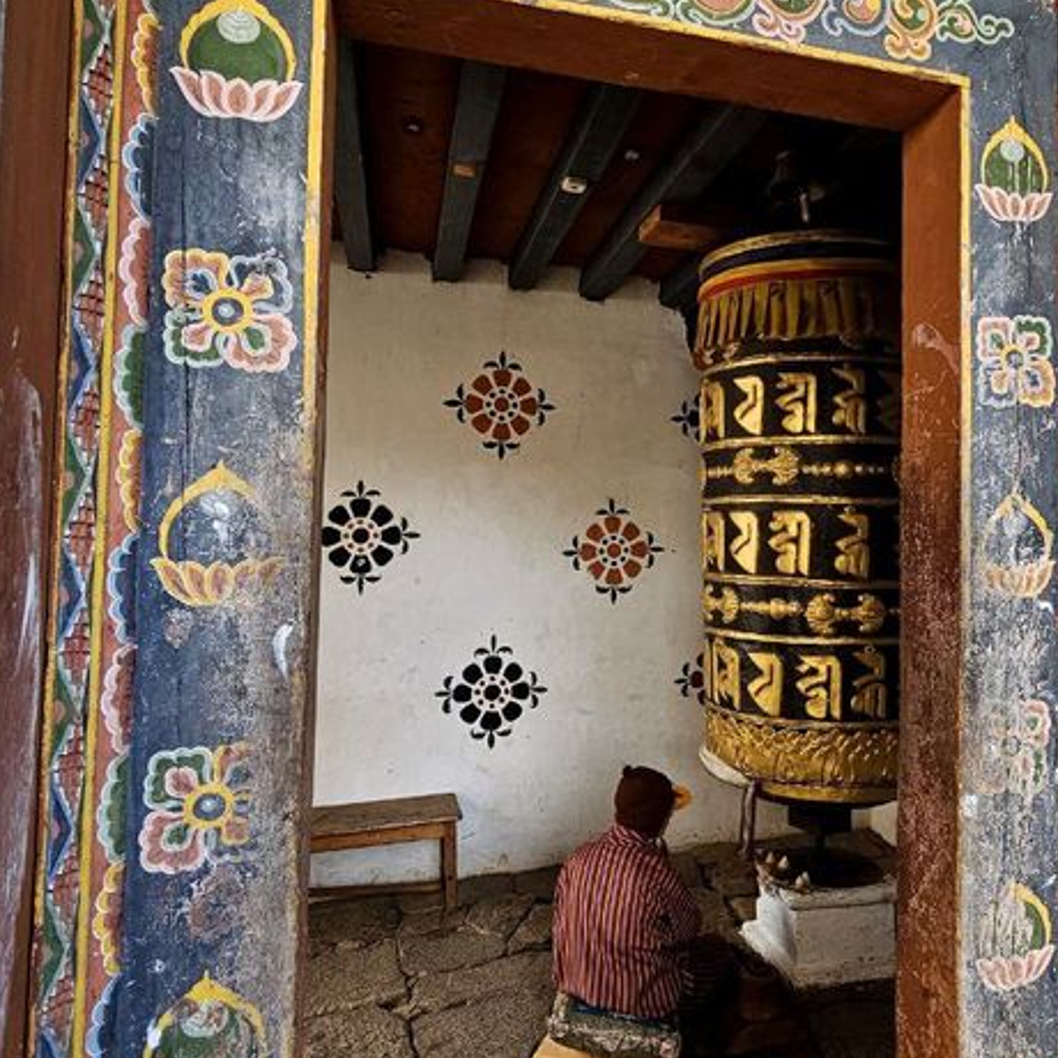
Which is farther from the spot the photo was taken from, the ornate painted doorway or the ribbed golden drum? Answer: ribbed golden drum
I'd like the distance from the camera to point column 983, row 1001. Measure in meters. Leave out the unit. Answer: 1.76
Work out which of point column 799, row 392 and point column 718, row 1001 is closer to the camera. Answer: point column 799, row 392
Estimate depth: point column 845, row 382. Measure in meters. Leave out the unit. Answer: 2.53
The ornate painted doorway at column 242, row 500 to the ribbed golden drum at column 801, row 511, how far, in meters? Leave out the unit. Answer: 1.59
